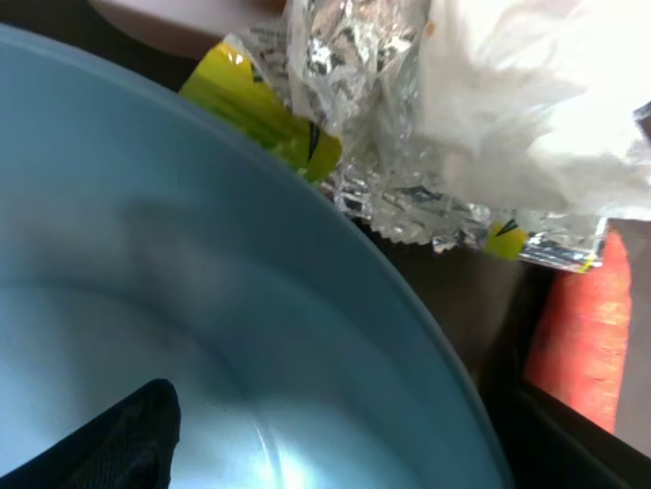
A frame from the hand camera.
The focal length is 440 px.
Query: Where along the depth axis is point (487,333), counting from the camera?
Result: Approximately 117 mm.
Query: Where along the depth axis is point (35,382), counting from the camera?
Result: Approximately 110 mm.
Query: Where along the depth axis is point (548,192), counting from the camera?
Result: Approximately 78 mm.
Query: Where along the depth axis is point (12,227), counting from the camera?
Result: Approximately 103 mm.
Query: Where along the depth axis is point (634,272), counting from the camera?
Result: Approximately 119 mm.
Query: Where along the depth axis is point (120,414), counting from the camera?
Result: Approximately 75 mm.
